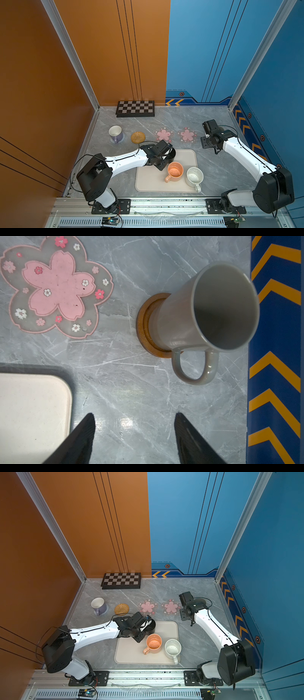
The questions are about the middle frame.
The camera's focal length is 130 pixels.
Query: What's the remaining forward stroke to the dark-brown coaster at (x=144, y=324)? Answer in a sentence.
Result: In the pointing direction, the distance still to close between the jaws and the dark-brown coaster at (x=144, y=324) is 14.8cm.
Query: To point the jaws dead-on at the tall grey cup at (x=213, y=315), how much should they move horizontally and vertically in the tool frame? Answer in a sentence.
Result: In the plane perpendicular to the gripper's axis, the tool must move to align with the tall grey cup at (x=213, y=315) by 11.1cm right and 4.4cm up.
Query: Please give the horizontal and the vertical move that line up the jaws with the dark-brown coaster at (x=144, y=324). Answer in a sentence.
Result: Pointing the fingers straight at the dark-brown coaster at (x=144, y=324) calls for a shift of 1.9cm right and 2.0cm up.
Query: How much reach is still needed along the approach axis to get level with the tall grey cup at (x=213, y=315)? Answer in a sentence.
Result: Along the gripper's pointing direction, the tall grey cup at (x=213, y=315) lies ahead of the fingertips by 11.4cm.
